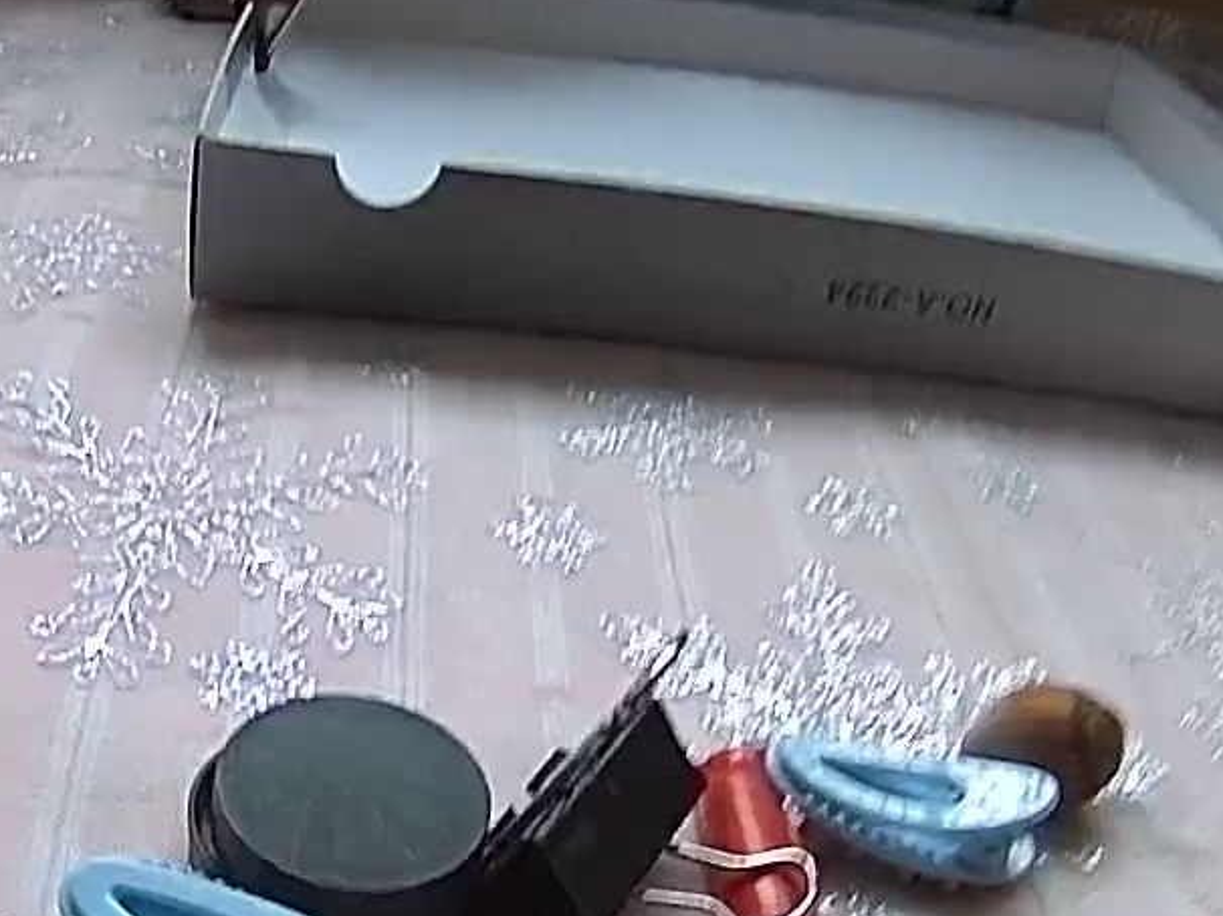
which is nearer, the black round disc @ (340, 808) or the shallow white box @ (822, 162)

The nearer one is the black round disc.

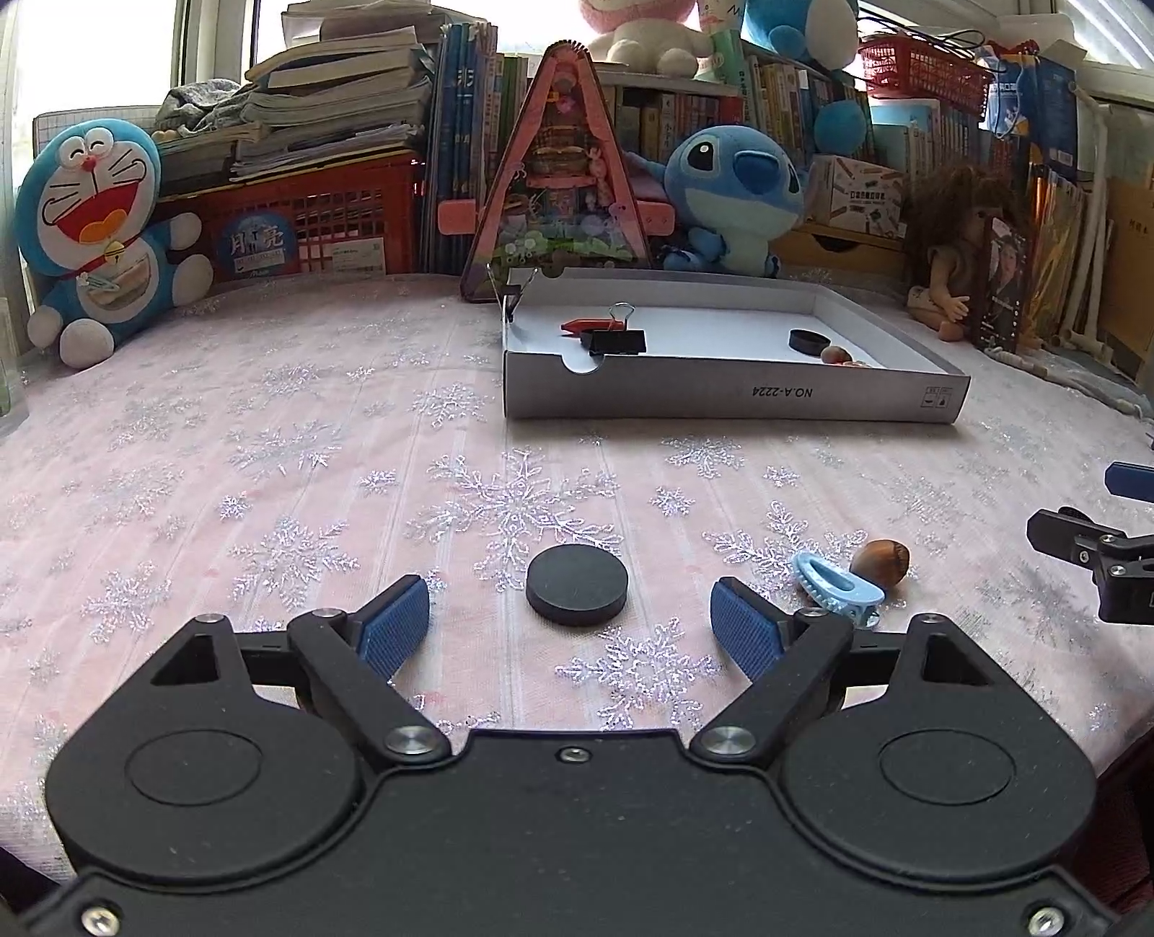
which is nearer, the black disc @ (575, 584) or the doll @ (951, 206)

The nearer one is the black disc.

